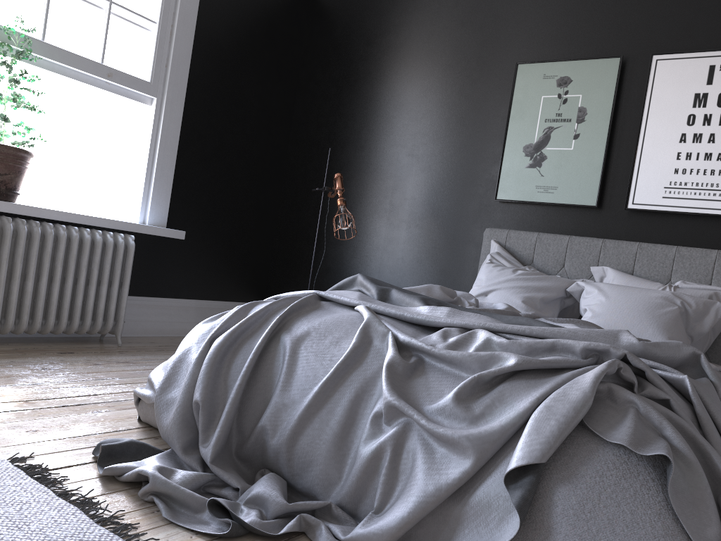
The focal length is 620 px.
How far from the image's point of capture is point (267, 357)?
2410 millimetres

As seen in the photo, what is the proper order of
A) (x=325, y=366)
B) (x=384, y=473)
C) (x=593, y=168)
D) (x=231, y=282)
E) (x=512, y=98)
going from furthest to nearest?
(x=231, y=282) > (x=512, y=98) > (x=593, y=168) > (x=325, y=366) > (x=384, y=473)

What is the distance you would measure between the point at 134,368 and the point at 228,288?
201cm

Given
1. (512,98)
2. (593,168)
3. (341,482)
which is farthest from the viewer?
(512,98)

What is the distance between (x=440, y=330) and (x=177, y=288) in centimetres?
360

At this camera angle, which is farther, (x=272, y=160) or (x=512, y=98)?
(x=272, y=160)

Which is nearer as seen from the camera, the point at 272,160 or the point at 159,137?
the point at 159,137

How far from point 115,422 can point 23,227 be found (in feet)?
5.99

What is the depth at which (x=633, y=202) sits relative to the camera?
4.27 metres

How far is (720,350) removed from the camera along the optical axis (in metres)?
3.80

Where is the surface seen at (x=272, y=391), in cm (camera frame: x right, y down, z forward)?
(-33, 40, 233)

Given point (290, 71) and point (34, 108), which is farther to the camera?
point (290, 71)

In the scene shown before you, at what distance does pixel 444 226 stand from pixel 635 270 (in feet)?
5.17

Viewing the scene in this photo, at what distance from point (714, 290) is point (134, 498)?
3460 mm

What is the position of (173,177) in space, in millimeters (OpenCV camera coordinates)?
(-1563, -879, 5221)

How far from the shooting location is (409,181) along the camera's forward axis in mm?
5390

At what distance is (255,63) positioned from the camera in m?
5.76

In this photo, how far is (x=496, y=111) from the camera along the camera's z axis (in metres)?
4.96

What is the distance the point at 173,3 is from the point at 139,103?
82cm

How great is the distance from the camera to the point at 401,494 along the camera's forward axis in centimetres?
188

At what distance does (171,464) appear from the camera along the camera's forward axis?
2.29 meters

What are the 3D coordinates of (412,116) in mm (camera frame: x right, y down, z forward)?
(449, -1443, 5414)

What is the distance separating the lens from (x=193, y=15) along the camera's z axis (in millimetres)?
4992
